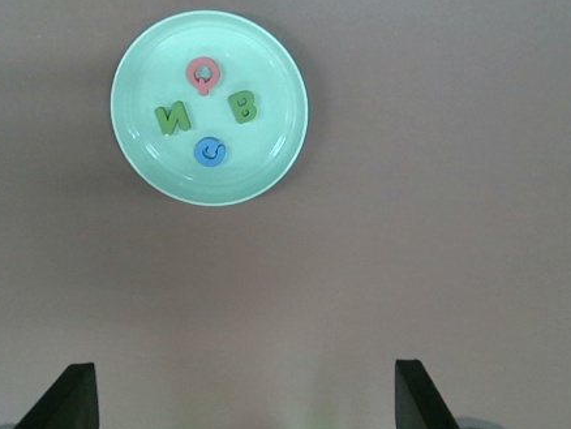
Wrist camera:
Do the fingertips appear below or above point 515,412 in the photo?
The fingertips appear above point 515,412 in the photo.

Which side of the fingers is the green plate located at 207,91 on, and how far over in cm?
Estimate: 5.9 cm left.

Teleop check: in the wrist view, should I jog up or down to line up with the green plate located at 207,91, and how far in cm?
Go 11.4 cm up.

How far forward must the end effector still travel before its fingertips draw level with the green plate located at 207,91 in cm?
Approximately 36.9 cm.

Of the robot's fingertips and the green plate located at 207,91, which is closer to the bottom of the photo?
The robot's fingertips are nearer the bottom of the photo than the green plate located at 207,91.

